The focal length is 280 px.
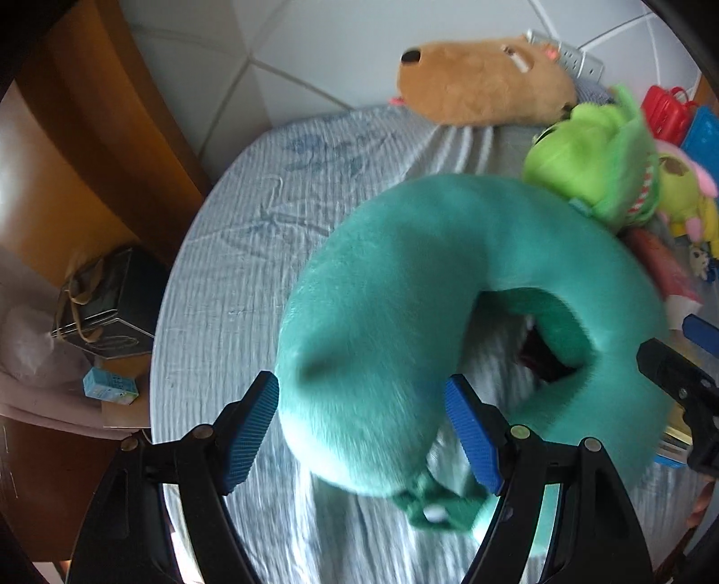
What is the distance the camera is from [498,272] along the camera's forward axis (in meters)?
0.141

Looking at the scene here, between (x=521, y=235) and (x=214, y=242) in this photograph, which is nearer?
(x=521, y=235)

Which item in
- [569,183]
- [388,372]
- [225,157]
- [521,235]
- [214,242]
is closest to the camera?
[388,372]

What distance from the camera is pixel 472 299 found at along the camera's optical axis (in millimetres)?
139

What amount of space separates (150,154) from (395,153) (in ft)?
1.094

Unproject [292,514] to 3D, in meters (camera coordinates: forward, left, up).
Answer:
(0.164, 0.051, -0.164)

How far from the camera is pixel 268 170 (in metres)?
0.313

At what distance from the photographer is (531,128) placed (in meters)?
0.319

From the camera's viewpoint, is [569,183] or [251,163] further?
[251,163]

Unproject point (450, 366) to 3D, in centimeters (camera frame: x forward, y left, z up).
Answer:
(12.5, -4.4, -3.0)

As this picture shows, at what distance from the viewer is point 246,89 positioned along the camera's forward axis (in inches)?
11.91

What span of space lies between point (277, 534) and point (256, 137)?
0.536 metres

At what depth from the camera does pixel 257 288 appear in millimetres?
244

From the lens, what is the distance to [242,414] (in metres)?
0.081

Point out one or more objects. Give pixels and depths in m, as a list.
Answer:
- tabletop (252, 234): 0.271 m
- teal neck pillow (405, 315): 0.118 m
- pale blue striped cloth (234, 288): 0.247 m

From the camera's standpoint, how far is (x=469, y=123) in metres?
0.297

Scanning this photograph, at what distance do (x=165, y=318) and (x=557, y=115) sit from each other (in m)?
0.573

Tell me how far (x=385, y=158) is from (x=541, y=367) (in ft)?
0.932
